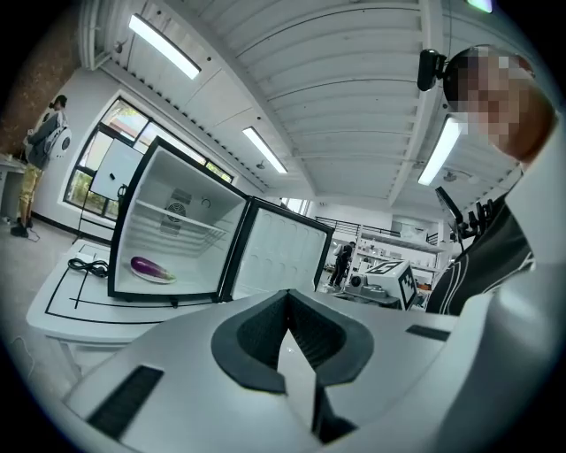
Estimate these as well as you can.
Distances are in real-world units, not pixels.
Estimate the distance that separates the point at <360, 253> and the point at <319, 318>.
2.84 m.

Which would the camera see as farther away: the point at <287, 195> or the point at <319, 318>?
The point at <287, 195>.

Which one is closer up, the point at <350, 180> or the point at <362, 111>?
The point at <362, 111>.

